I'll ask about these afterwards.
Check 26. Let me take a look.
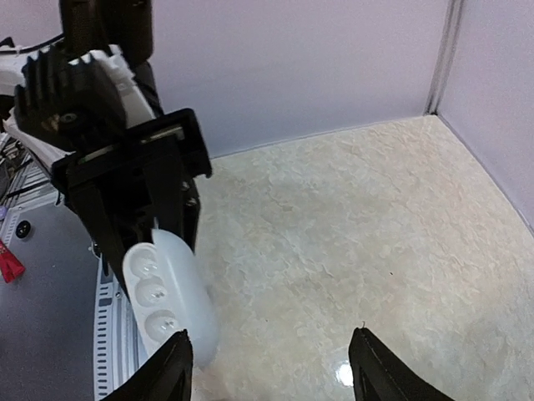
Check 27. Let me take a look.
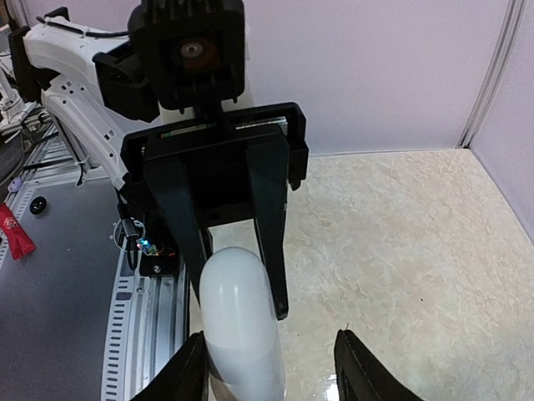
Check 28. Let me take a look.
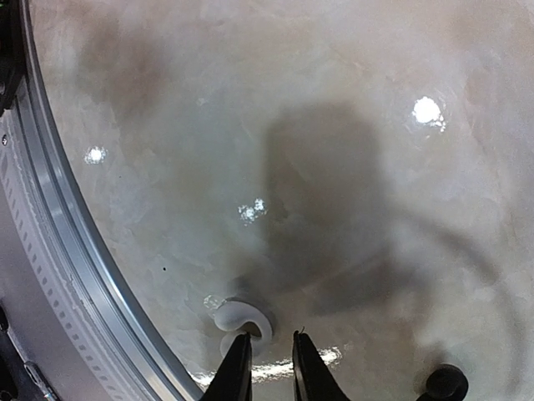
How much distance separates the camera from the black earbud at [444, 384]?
0.082 meters
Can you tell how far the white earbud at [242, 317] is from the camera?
0.108 meters
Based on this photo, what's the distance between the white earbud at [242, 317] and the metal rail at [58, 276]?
0.168 meters
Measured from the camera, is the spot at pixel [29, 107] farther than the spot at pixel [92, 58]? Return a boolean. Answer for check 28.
true
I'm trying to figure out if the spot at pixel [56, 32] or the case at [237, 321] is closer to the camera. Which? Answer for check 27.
the case at [237, 321]
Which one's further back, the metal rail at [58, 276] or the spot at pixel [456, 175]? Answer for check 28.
the metal rail at [58, 276]
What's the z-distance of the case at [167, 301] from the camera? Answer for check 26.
0.114 meters
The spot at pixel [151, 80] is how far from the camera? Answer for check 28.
0.109 meters
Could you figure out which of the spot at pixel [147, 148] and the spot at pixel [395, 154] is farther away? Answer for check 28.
the spot at pixel [147, 148]
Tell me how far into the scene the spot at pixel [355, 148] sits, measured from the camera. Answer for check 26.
0.589 meters
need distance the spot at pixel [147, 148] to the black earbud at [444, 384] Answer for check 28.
0.159 meters
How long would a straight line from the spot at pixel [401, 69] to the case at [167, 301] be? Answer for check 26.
0.697 meters
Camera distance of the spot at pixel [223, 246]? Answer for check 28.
0.111 meters
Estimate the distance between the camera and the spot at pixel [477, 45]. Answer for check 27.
0.462 meters
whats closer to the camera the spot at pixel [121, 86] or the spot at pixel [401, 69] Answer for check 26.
the spot at pixel [121, 86]
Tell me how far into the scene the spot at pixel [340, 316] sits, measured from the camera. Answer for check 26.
0.377 meters
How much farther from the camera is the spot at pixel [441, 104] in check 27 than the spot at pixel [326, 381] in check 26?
0.265 meters
